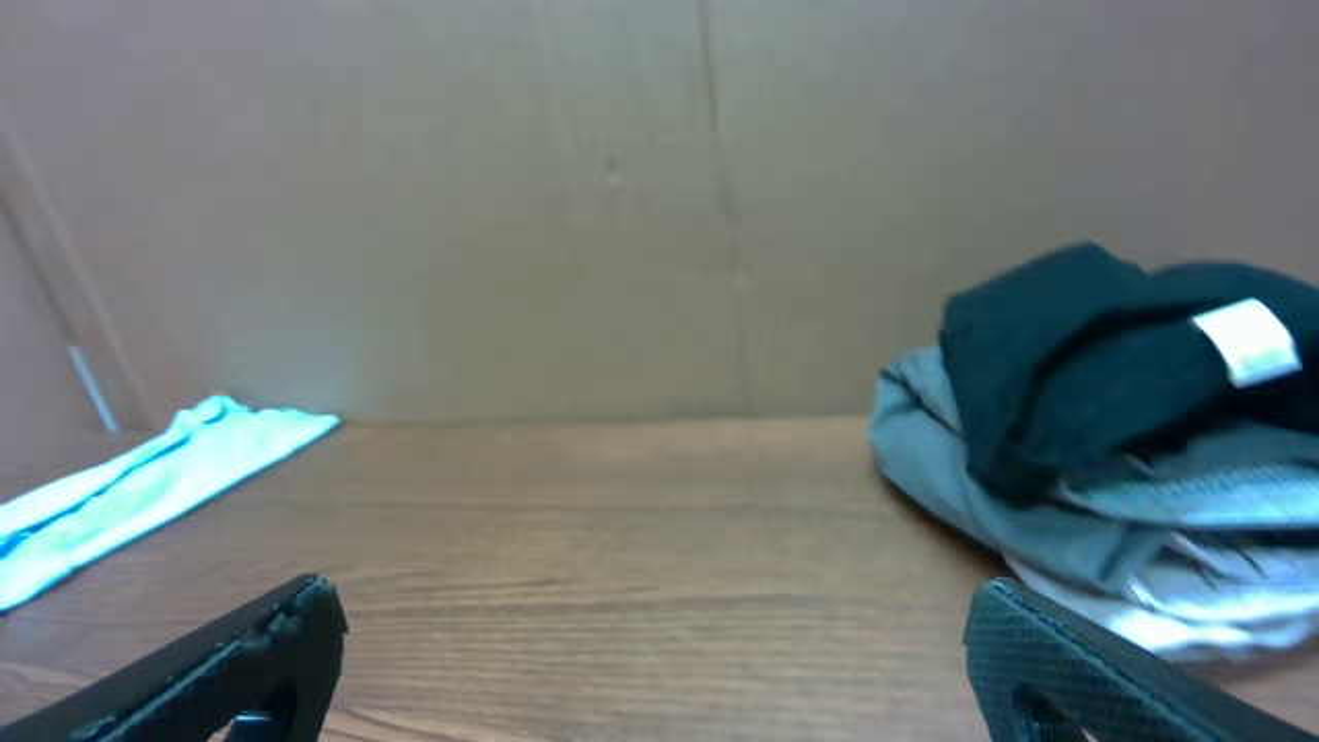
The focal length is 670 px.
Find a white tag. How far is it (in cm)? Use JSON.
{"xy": [1247, 332], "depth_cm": 29.2}
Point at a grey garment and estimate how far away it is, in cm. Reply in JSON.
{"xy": [1093, 549], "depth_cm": 31.6}
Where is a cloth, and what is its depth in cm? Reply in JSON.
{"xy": [79, 516], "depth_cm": 63.4}
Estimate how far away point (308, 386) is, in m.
0.799
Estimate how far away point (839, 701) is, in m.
0.328
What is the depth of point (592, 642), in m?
0.396
